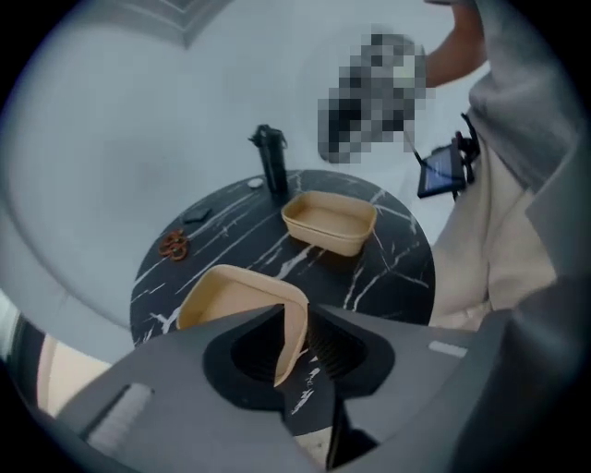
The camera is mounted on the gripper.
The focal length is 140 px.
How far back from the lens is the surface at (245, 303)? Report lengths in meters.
0.179
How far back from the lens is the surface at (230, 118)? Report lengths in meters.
0.607
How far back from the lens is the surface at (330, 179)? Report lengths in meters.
0.501
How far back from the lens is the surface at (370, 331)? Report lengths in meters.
0.055
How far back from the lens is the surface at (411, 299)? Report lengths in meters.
0.162
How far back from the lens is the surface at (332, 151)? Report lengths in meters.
0.169
